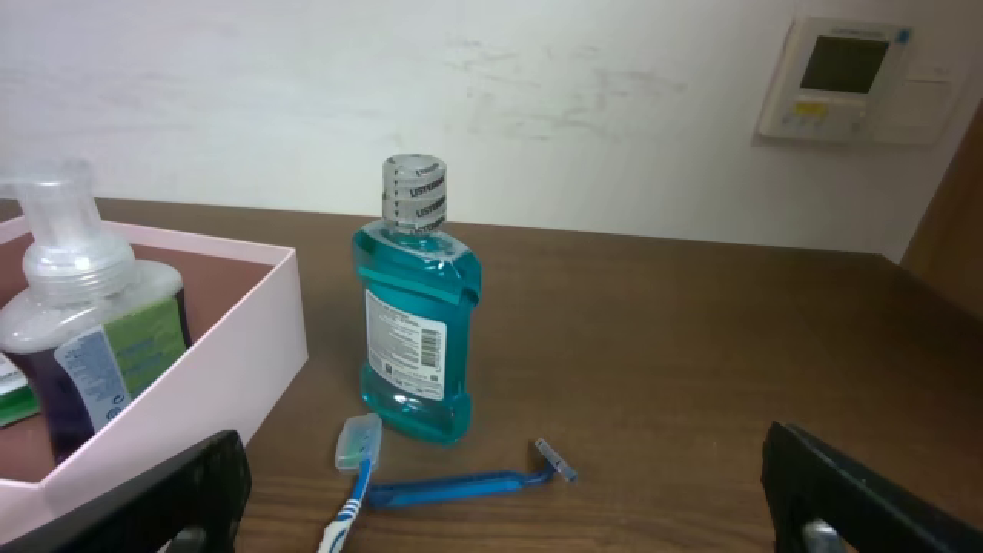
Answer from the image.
Figure out if the end effector must move up or down in its own image frame to point at the blue plastic razor @ (387, 496). Down.
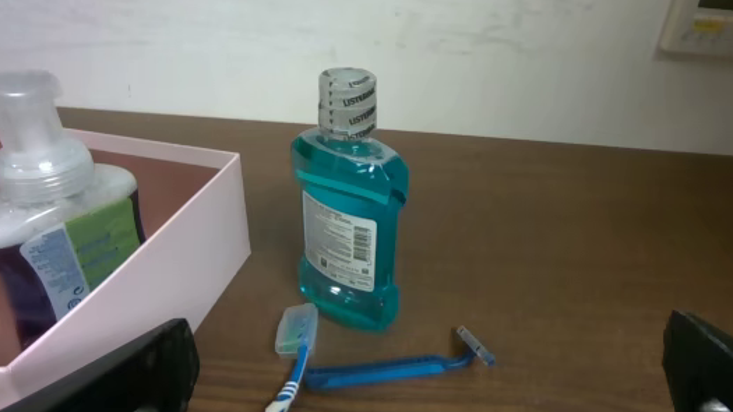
Figure out if the end effector must move up or down in its own image frame to point at the blue razor @ (323, 379). Down.
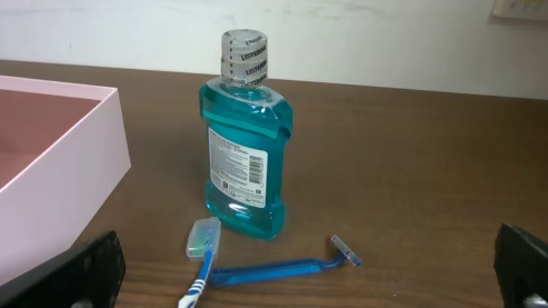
Figure out if the end effector must move up or down in its own image frame to point at the blue razor @ (233, 276). Down.
